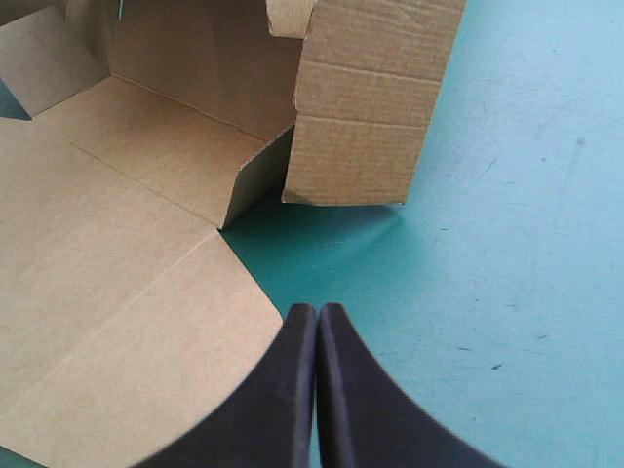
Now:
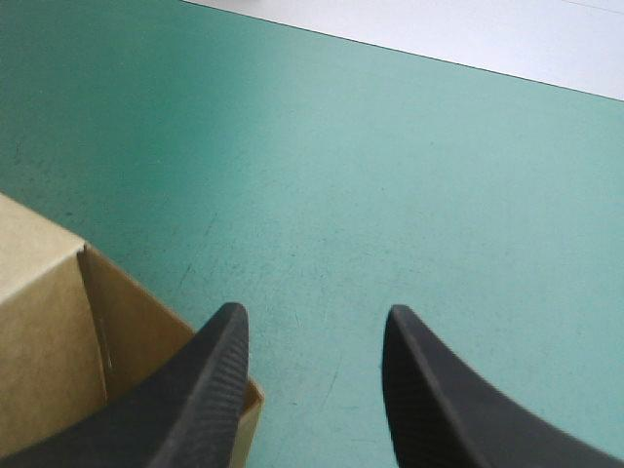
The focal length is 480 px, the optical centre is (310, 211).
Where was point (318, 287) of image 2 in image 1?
[480, 108]
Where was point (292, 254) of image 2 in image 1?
[456, 88]
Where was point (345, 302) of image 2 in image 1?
[508, 119]
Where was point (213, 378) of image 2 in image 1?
on the gripper
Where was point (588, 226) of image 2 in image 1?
out of view
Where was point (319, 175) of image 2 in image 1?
[487, 42]
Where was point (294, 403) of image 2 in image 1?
[449, 177]
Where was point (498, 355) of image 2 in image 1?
out of view
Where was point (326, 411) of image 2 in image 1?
[481, 185]
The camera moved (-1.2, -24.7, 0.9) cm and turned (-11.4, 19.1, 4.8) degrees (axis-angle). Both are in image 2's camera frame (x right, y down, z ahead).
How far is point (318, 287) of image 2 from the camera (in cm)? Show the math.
In image 1: (480, 108)
Lens distortion: small
Corrected for the turn = (480, 108) rotated by (11.4, -19.1, -4.8) degrees = (305, 3)
Shift in y = 3 − 287 = -284 px
Pixels from centre = 3 − 211 = -208 px
Depth = (focal length × move down − pixels from centre × move ahead) / shift = (480 × (-24.7) − (-208) × 0.9) / (-284) = (-11856 − (-187.2)) / (-284) = -11668.8 / (-284) = 41.1 cm
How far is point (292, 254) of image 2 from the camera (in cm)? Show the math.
In image 1: (456, 88)
Lens distortion: small
Corrected for the turn = (456, 88) rotated by (11.4, -19.1, -4.8) degrees = (281, -19)
Shift in y = -19 − 254 = -273 px
Pixels from centre = -19 − 211 = -230 px
Depth = (focal length × move down − pixels from centre × move ahead) / shift = (480 × (-24.7) − (-230) × 0.9) / (-273) = (-11856 − (-207)) / (-273) = -11649 / (-273) = 42.7 cm
